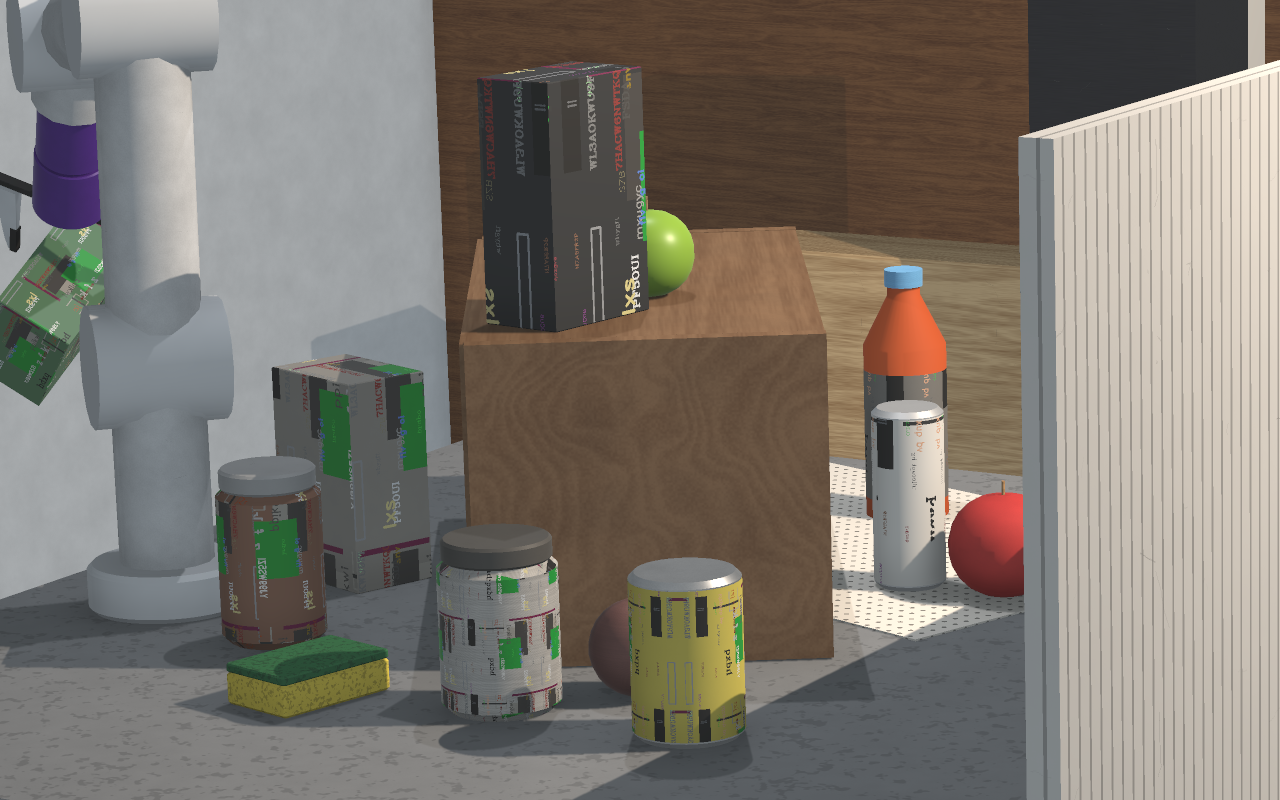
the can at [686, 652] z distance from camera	2.59 m.
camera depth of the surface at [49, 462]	5.95 m.
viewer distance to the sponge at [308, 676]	2.71 m.
